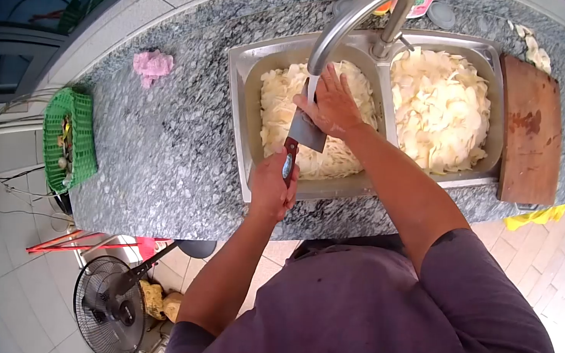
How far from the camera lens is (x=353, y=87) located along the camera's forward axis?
0.62m

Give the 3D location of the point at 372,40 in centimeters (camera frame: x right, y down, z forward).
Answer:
(20.7, -33.1, 47.2)

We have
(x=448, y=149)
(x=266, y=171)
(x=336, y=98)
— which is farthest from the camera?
(x=448, y=149)

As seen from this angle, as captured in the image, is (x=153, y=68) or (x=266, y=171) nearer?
(x=266, y=171)

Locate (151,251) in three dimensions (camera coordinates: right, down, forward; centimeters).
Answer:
(-100.3, 54.6, 152.9)

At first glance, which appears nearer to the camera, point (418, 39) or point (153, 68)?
point (418, 39)

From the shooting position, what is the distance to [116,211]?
0.73 metres

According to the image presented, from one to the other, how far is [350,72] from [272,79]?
0.742 ft

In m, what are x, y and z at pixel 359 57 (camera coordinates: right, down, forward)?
(0.214, -0.345, 0.595)

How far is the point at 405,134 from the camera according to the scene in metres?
0.52

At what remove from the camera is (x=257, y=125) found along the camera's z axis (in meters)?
0.65

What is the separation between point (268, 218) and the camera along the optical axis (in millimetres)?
380

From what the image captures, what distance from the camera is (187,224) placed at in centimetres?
63.6

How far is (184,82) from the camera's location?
0.58 meters

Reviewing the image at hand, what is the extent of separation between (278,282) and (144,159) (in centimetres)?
55.6

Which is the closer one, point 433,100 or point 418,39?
point 418,39

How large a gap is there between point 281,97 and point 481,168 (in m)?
0.60

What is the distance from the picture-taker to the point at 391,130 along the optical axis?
0.52 m

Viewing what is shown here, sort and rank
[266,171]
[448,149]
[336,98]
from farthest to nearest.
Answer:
[448,149] > [336,98] > [266,171]

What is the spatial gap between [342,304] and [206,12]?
0.65 metres

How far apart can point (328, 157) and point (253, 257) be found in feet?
1.10

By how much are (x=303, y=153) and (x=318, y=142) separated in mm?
144

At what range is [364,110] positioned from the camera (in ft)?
1.97
